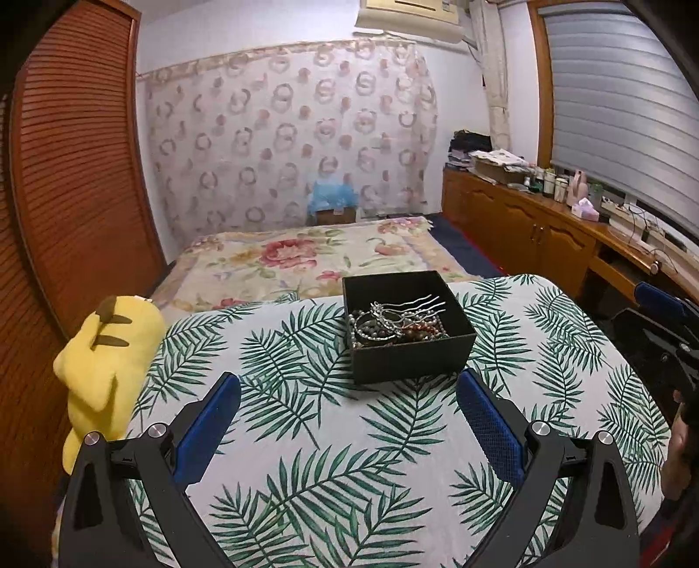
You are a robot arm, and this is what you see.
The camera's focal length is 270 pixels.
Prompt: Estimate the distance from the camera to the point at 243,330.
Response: 0.35 meters.

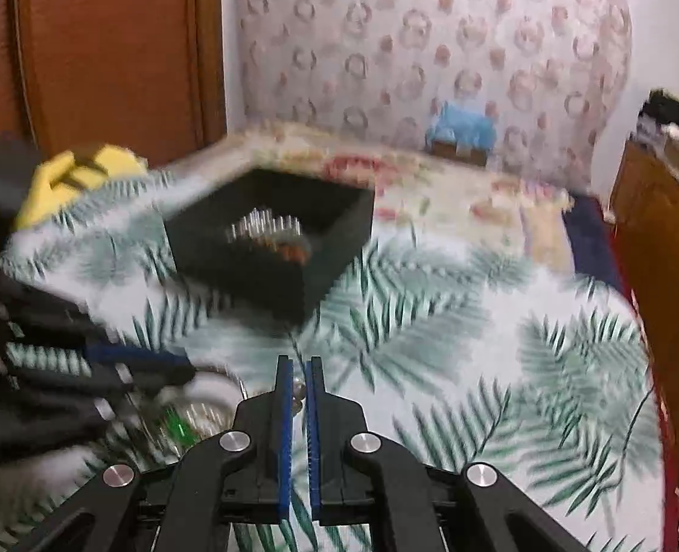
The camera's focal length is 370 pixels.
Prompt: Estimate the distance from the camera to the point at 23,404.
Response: 0.09 meters.

